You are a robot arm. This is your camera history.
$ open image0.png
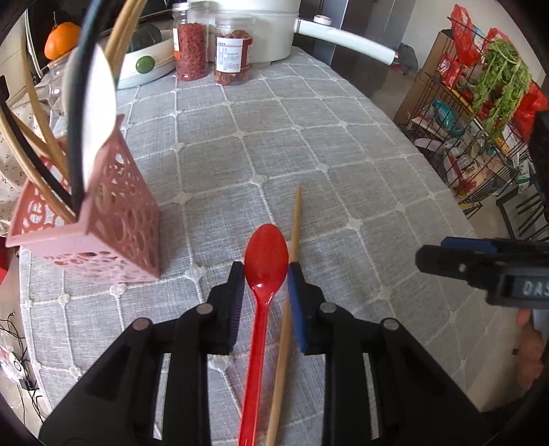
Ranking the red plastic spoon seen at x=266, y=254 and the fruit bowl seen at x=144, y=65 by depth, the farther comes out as the fruit bowl.
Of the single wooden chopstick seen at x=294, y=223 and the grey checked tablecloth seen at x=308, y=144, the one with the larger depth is the grey checked tablecloth.
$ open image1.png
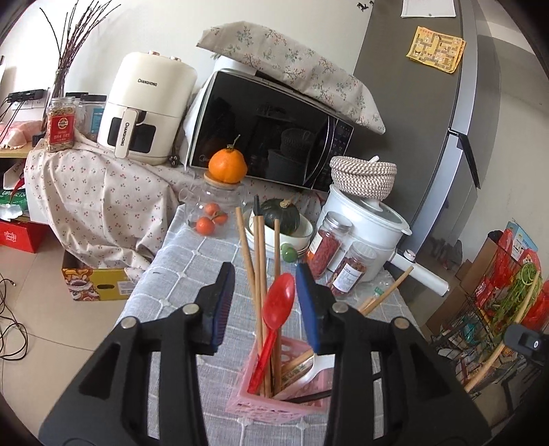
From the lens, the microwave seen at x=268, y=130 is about 50.6 cm away.
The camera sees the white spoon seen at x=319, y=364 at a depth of 15.1 cm.
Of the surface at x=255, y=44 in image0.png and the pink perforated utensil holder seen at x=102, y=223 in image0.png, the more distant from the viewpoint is the surface at x=255, y=44 in image0.png.
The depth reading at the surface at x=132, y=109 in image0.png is 24.0 cm.
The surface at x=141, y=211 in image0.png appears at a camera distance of 13.0 cm.
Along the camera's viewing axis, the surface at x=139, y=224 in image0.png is 12.3 cm out.
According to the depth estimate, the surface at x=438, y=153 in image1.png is 47.2 cm from the camera.
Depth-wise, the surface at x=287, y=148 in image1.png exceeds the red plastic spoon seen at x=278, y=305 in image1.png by 42.6 cm.
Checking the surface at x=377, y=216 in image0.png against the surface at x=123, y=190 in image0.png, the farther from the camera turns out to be the surface at x=377, y=216 in image0.png.
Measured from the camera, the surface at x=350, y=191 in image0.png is 20.2 cm away.
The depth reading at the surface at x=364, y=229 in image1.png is 40.8 cm.
